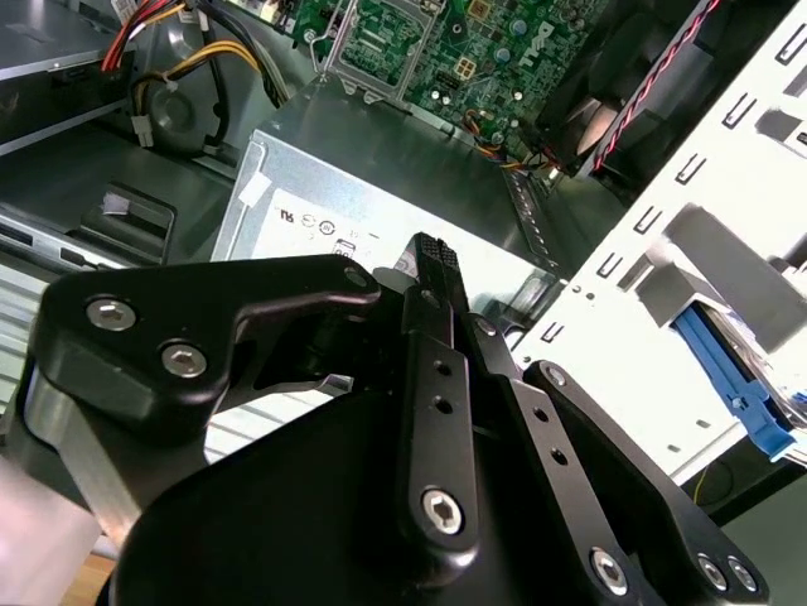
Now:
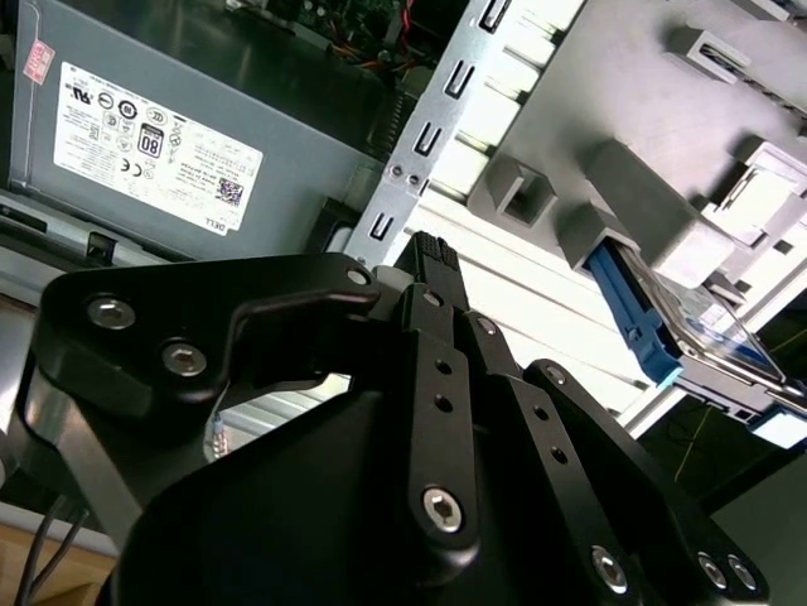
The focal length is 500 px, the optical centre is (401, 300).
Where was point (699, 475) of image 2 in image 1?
[716, 485]
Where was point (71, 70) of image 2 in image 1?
[282, 195]
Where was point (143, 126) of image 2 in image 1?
[338, 241]
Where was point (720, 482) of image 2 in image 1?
[737, 492]
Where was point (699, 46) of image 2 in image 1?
[796, 134]
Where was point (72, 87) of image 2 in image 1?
[280, 209]
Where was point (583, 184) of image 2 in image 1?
[668, 248]
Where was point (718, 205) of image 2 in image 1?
[796, 268]
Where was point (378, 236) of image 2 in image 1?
[548, 340]
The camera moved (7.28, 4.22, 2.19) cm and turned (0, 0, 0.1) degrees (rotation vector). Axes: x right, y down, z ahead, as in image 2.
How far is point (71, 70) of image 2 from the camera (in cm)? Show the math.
Match in image 1: (282, 195)
Lens distortion: small
Without the rotation = (282, 195) rotated by (0, 0, -0.1) degrees = (282, 195)
Shift in x = 282 - 71 = 211 px
Pixels from centre = 282 - 401 = -119 px
Depth = (focal length * move right - pixels from centre * move ahead) / shift = (500 * 7.28 - (-119) * 2.19) / 211 = (3640 - (-260.61)) / 211 = 3900.61 / 211 = 18.5 cm
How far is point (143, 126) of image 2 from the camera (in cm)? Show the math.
Match in image 1: (338, 241)
Lens distortion: small
Without the rotation = (338, 241) rotated by (0, 0, -0.1) degrees = (338, 241)
Shift in x = 338 - 143 = 195 px
Pixels from centre = 338 - 401 = -63 px
Depth = (focal length * move right - pixels from centre * move ahead) / shift = (500 * 7.28 - (-63) * 2.19) / 195 = (3640 - (-137.97)) / 195 = 3777.97 / 195 = 19.4 cm
